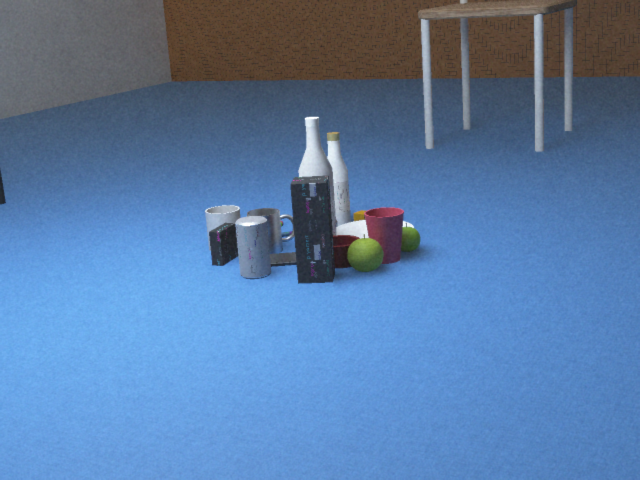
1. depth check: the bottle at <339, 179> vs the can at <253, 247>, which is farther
The bottle
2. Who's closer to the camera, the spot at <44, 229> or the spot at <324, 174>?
The spot at <324, 174>
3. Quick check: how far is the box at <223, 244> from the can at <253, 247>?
Roughly 0.15 m
